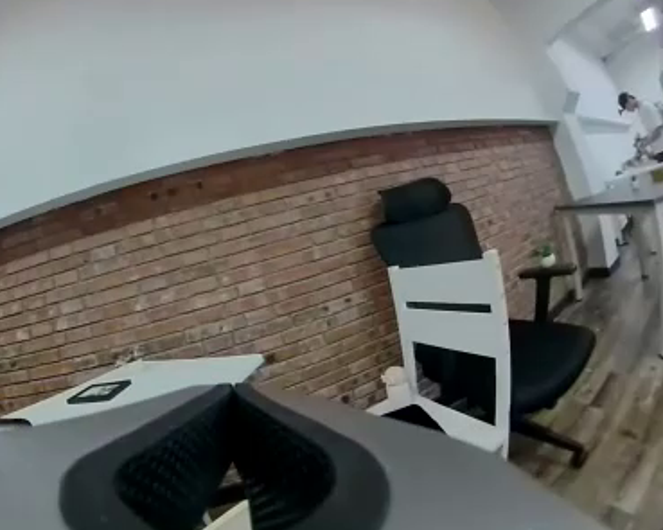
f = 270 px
[INFO] Euclidean the brick wall at (x=202, y=275)–pixel (x=446, y=137): 153.3 cm.
[INFO] dist pixel (x=338, y=88) to pixel (x=76, y=166): 114.2 cm.
[INFO] the brick wall at (x=202, y=275) distance to camera: 94.2 cm.
[INFO] pixel (x=446, y=137)/pixel (x=76, y=166) farther from lens: Pixel (x=446, y=137).
[INFO] camera-to-pixel (x=167, y=203) distance: 90.4 cm.
